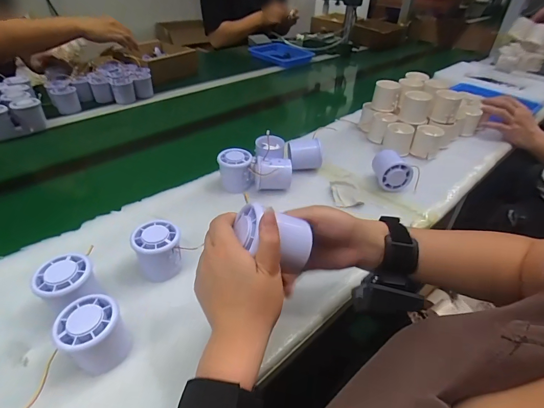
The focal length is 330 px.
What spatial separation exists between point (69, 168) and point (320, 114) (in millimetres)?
1061

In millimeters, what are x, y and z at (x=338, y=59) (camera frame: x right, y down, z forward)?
(278, -609, 1384)

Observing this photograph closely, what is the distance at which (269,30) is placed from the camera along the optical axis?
1.506 m

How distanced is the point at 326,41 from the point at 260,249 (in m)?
1.353

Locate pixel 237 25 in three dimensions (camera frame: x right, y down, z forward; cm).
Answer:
(-15.6, -80.5, 148.8)

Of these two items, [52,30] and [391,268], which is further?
[52,30]

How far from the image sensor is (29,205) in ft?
2.146

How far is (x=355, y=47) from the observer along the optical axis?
1.428 metres

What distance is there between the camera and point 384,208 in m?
0.533

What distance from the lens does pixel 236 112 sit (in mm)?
985

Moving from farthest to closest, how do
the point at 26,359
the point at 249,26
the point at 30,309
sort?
1. the point at 249,26
2. the point at 30,309
3. the point at 26,359

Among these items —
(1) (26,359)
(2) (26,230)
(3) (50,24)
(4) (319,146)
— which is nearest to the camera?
(1) (26,359)

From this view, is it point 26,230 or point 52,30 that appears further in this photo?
point 52,30

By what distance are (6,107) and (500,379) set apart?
2.992ft

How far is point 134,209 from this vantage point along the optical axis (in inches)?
20.26

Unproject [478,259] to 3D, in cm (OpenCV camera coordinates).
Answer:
(20.9, 5.6, 33.2)

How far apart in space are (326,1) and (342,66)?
254mm

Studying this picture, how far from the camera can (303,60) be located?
4.094 feet

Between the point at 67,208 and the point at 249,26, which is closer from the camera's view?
the point at 67,208

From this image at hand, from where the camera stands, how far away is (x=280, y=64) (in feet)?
3.938

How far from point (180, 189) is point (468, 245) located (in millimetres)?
420

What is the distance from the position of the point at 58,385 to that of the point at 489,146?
876 mm

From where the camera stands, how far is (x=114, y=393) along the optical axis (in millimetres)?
309
